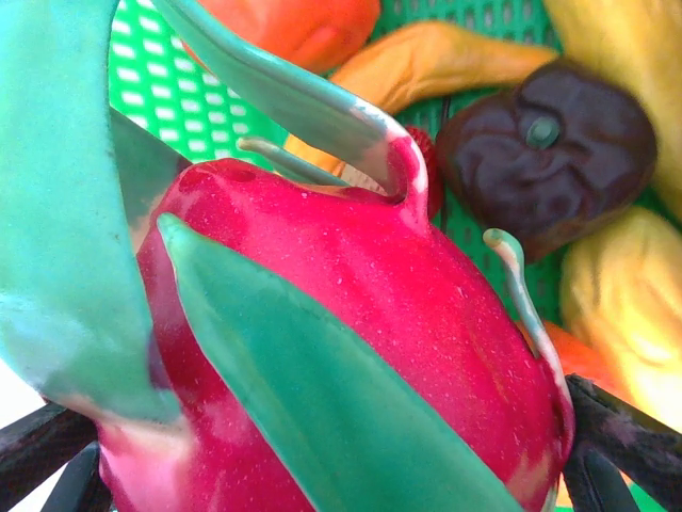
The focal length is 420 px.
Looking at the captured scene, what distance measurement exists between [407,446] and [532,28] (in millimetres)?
171

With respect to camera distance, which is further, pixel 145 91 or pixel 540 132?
pixel 145 91

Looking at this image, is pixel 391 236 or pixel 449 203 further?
pixel 449 203

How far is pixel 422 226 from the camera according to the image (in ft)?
0.266

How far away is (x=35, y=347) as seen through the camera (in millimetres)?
62

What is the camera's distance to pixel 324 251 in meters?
0.070

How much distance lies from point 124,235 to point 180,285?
0.039ft

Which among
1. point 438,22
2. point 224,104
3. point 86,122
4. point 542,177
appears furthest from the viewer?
point 224,104

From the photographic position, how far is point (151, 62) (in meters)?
0.205

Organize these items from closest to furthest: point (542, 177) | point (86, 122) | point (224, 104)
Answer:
point (86, 122) < point (542, 177) < point (224, 104)

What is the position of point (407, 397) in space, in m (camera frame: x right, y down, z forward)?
(0.010, 0.021, 0.060)

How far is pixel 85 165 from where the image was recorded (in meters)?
0.061

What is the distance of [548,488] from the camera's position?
7.5 cm

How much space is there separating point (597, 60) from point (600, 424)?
0.128 m

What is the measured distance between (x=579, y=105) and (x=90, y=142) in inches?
5.39

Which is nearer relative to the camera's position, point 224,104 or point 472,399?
point 472,399

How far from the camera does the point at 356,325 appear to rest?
0.214 ft

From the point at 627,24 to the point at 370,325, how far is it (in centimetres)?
14.1

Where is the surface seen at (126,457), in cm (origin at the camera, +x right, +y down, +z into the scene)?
(-3.5, 3.4, 6.9)

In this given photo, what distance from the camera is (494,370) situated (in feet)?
0.237

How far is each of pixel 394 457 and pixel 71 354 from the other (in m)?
0.050

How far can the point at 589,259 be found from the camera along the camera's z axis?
0.144 metres

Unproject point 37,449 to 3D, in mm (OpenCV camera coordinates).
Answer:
(-46, 30, 63)
